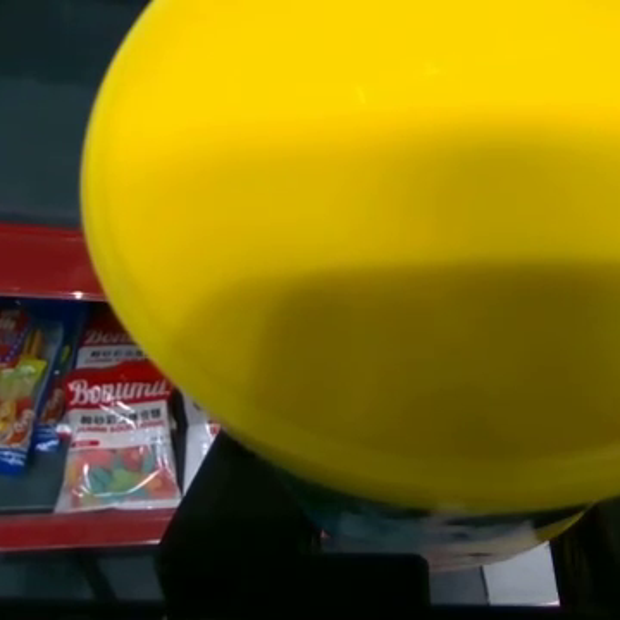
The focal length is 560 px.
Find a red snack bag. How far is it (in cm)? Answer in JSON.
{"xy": [121, 462], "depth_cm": 63.0}
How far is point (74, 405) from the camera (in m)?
0.649
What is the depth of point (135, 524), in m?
0.616
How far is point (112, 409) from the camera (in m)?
0.650
